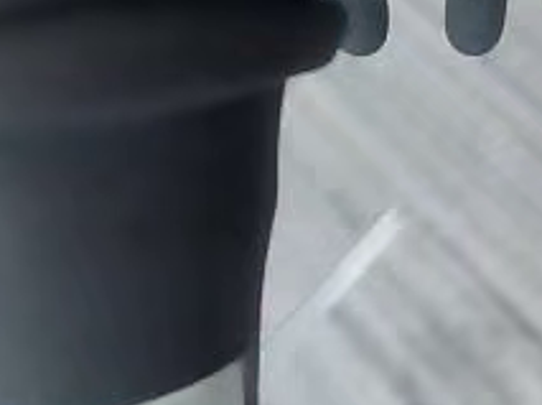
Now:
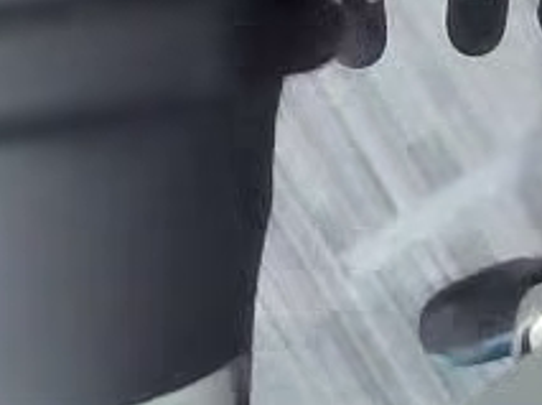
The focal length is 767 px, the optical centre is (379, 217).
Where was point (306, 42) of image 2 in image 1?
on the gripper
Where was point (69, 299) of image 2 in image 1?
on the gripper
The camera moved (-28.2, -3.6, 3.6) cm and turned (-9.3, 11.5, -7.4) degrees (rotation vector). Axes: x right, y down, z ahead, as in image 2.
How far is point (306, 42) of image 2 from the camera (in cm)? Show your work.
Same point in image 1: it moves with the camera, so can't triangulate
Depth by eye ≈ 6.0 cm
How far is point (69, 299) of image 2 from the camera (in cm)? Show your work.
Same point in image 1: it moves with the camera, so can't triangulate
Depth by eye ≈ 5.4 cm
